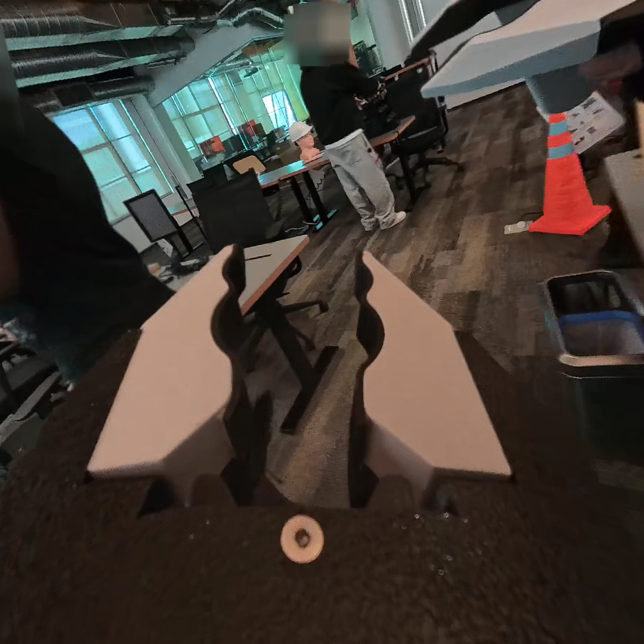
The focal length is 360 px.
In this image, the depth of the spot at (378, 250) is roughly 288 cm.
The spot at (19, 24) lies at roughly 300 cm from the camera.
From the lens, the spot at (279, 408) is about 182 cm away.
Between the spot at (147, 613) and the spot at (283, 245), the nearer to the camera turns out to be the spot at (147, 613).
